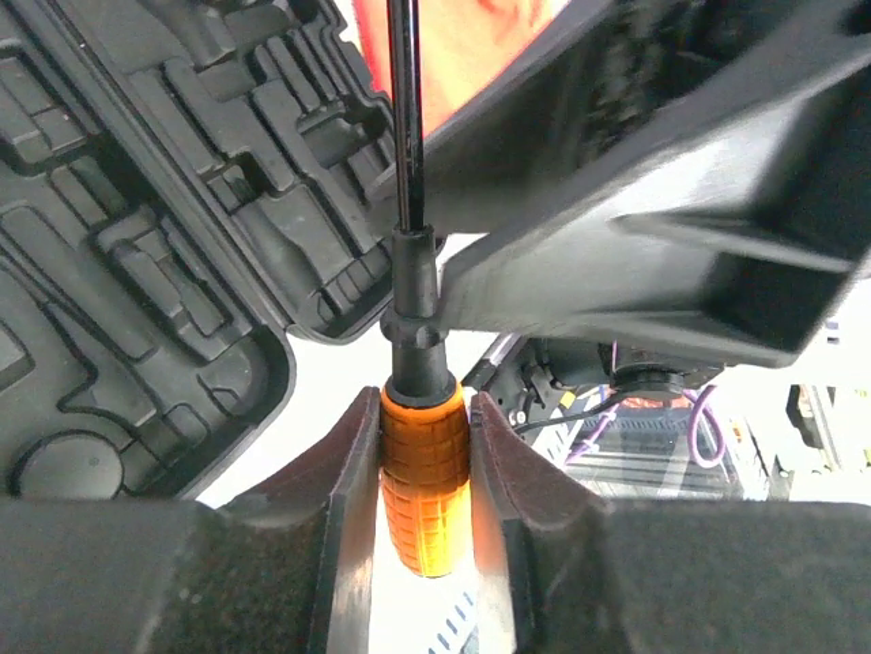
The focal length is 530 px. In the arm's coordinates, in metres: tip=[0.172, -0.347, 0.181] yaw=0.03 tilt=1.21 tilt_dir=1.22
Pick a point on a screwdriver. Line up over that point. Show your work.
Screwdriver: at (425, 423)
Going straight down, the gripper lands at: (204, 412)
Offset right in the image: about -0.016 m, after correcting for the viewing angle (in raw pixels, the point is right of the landing spot)
Offset up in the image: about -0.007 m
Image right, in the arm's axes = (cos(yaw), sin(yaw)) = (cos(0.03), sin(0.03)) = (1.000, 0.030)
Image up, in the arm's axes = (-sin(yaw), cos(yaw)) = (-0.030, 1.000)
Move = offset right * image right + offset up * image up = -0.016 * (1.000, 0.030) + (-0.007) * (-0.030, 1.000) = (-0.016, -0.007) m
Goal = tip + move = (0.172, -0.347) + (-0.016, -0.007) = (0.156, -0.354) m
Length of the move = sqrt((-0.016)^2 + (-0.007)^2) = 0.017 m
Lined up to begin with (within 0.02 m)? 0.017 < 0.02, so yes
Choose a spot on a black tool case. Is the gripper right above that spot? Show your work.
Black tool case: at (195, 146)
Going straight down, the gripper lands at: (204, 412)
Offset right in the image: about -0.022 m
Offset up in the image: about 0.128 m
Image right, in the arm's axes = (cos(yaw), sin(yaw)) = (cos(0.03), sin(0.03)) = (1.000, 0.030)
Image up, in the arm's axes = (-sin(yaw), cos(yaw)) = (-0.030, 1.000)
Move = offset right * image right + offset up * image up = -0.022 * (1.000, 0.030) + 0.128 * (-0.030, 1.000) = (-0.026, 0.127) m
Goal = tip + move = (0.172, -0.347) + (-0.026, 0.127) = (0.146, -0.220) m
Length of the move = sqrt((-0.026)^2 + 0.127^2) = 0.130 m
Lined up (within 0.02 m)? 0.130 >= 0.02, so no
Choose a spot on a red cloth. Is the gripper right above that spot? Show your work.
Red cloth: at (470, 37)
Going straight down, the gripper lands at: (204, 412)
Offset right in the image: about 0.179 m
Offset up in the image: about 0.303 m
Image right, in the arm's axes = (cos(yaw), sin(yaw)) = (cos(0.03), sin(0.03)) = (1.000, 0.030)
Image up, in the arm's axes = (-sin(yaw), cos(yaw)) = (-0.030, 1.000)
Move = offset right * image right + offset up * image up = 0.179 * (1.000, 0.030) + 0.303 * (-0.030, 1.000) = (0.170, 0.308) m
Goal = tip + move = (0.172, -0.347) + (0.170, 0.308) = (0.342, -0.039) m
Length of the move = sqrt(0.170^2 + 0.308^2) = 0.352 m
Lined up (within 0.02 m)? 0.352 >= 0.02, so no
